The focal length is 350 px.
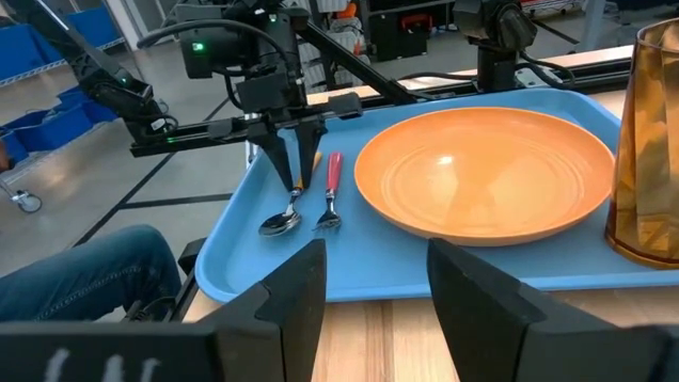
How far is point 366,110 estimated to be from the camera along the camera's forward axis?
0.52m

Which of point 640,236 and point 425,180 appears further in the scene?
point 425,180

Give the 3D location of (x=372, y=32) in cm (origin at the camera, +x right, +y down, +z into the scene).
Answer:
(32.4, -157.0, 342.2)

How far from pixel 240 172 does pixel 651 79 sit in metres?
2.17

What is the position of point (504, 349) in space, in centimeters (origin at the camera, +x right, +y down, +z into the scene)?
(3.1, 3.0, 6.4)

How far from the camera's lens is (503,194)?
334 mm

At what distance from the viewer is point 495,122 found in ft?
1.36

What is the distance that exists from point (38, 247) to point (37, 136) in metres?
1.01

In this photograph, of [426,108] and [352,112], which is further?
[426,108]

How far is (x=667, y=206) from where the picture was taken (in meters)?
0.22

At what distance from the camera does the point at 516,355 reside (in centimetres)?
6.0

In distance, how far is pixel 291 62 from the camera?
37.3 cm

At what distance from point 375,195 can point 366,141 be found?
0.16 meters

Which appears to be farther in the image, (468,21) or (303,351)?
(468,21)

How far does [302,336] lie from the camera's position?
0.238ft

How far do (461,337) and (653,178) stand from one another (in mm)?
218

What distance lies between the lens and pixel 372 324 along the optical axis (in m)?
0.26

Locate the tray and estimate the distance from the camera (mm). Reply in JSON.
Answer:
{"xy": [367, 261], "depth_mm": 306}
